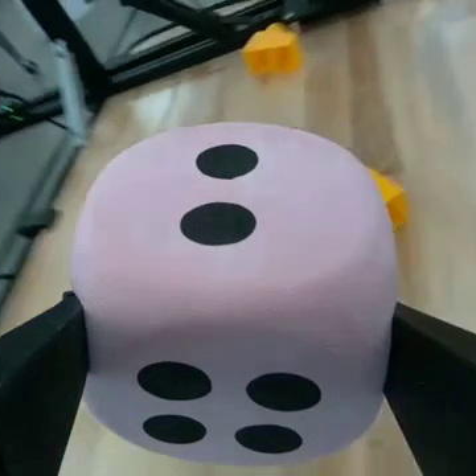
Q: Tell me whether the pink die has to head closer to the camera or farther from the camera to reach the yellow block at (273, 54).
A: farther
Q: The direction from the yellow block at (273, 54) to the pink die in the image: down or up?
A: down
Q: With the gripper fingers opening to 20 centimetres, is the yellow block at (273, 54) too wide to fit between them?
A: No
